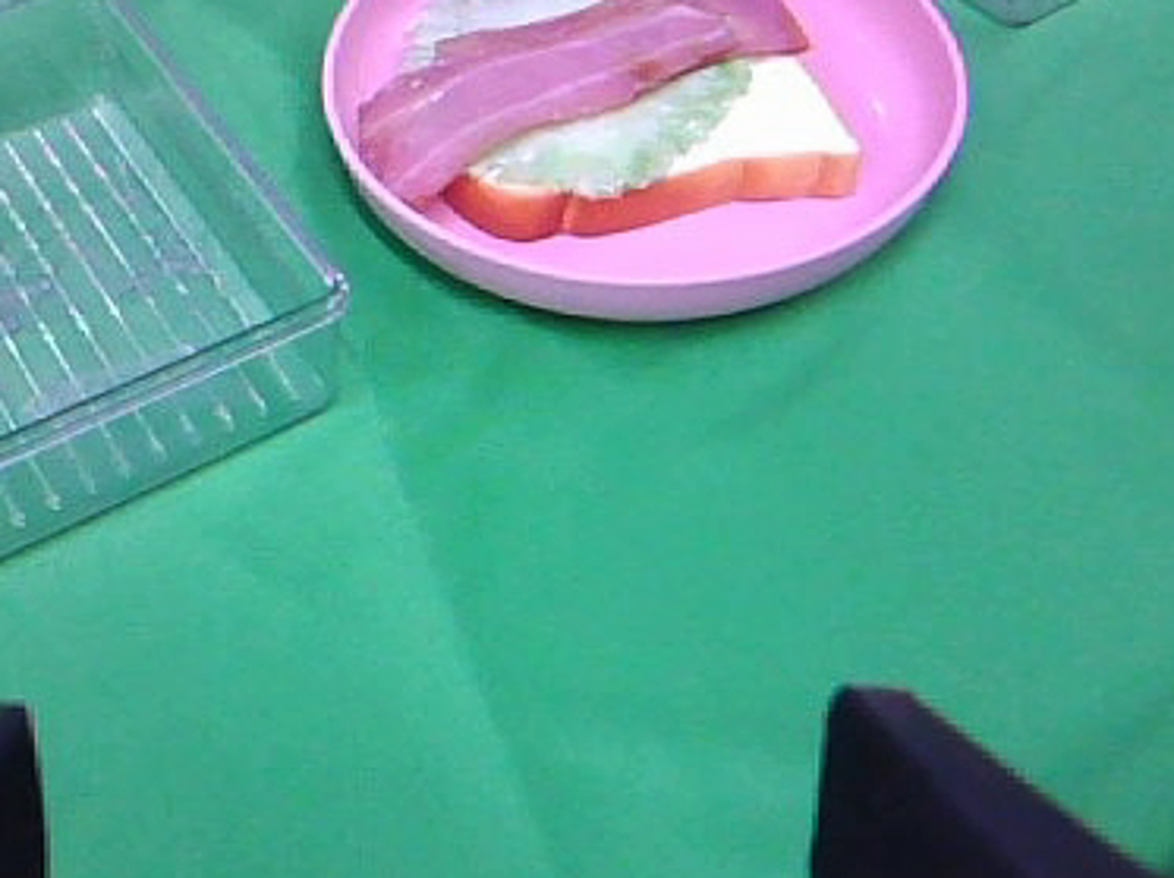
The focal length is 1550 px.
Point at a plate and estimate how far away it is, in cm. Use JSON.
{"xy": [886, 58], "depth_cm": 53.6}
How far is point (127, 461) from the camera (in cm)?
43.3
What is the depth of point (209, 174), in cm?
49.8
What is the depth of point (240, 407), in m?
0.444
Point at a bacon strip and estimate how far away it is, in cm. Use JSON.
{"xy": [495, 86], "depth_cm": 51.1}
